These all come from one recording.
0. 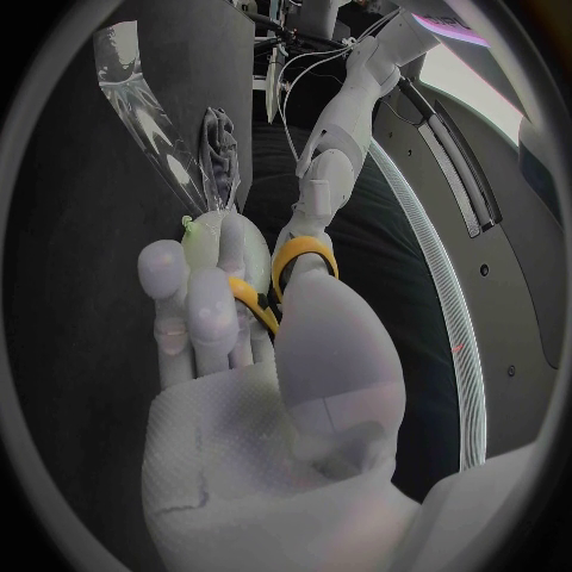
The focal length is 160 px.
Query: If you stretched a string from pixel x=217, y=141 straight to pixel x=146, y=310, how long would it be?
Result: 29 cm
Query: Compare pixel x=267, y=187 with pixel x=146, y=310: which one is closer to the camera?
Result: pixel x=146, y=310
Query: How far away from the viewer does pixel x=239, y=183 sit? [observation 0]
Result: 55 cm
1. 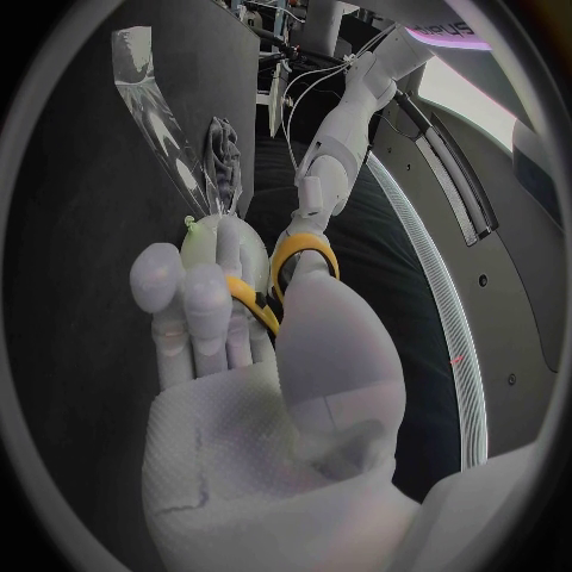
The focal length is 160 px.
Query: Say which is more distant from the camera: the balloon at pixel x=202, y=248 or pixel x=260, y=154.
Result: pixel x=260, y=154
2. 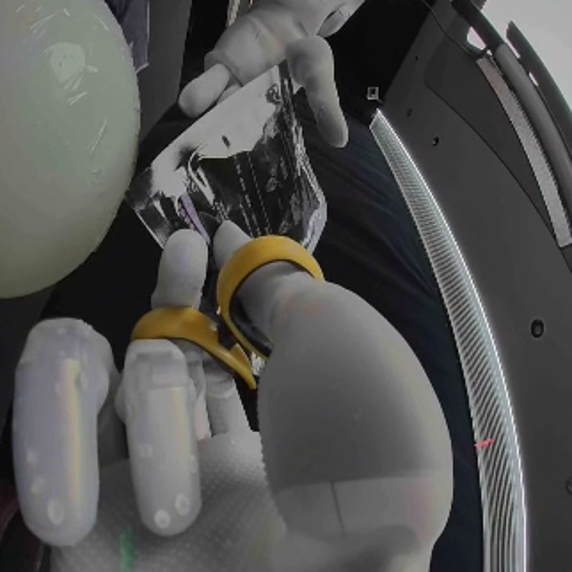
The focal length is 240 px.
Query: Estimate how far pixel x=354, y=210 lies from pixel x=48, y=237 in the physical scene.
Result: 142 cm
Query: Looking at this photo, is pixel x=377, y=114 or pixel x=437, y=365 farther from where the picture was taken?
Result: pixel x=377, y=114
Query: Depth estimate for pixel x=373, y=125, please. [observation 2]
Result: 250 cm
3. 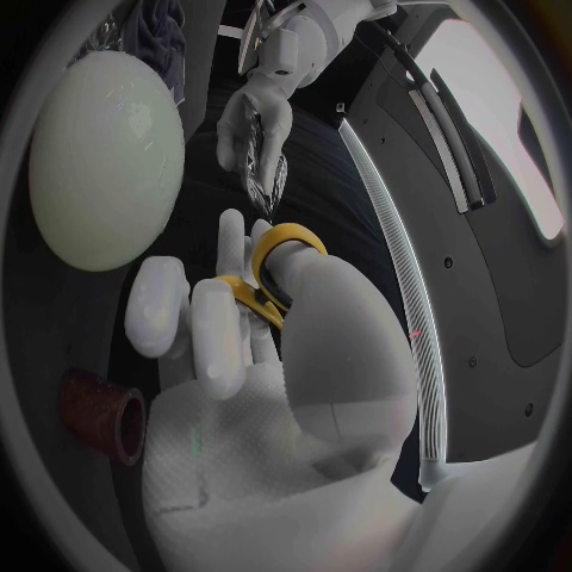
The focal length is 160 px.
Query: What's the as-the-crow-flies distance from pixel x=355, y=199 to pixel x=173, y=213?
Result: 152 cm
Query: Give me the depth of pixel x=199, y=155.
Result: 81 cm
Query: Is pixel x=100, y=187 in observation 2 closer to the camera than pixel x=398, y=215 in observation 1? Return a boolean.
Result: true
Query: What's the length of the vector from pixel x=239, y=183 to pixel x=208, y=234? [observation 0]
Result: 44 cm
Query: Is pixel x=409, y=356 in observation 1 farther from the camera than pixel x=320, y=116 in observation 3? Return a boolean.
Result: false
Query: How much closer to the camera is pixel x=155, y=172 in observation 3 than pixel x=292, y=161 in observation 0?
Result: 144 cm
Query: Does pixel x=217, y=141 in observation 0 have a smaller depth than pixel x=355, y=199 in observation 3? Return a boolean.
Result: true
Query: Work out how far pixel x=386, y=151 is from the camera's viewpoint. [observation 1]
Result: 175 cm
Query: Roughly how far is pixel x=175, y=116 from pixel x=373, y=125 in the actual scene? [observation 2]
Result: 224 cm
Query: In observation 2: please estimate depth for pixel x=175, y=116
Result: 112 cm
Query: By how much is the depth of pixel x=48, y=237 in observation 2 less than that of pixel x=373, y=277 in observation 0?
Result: 95 cm
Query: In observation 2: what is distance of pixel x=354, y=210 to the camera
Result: 136 cm
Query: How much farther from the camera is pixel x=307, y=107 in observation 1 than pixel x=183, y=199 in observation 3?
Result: 115 cm
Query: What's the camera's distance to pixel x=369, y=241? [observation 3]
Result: 126 cm
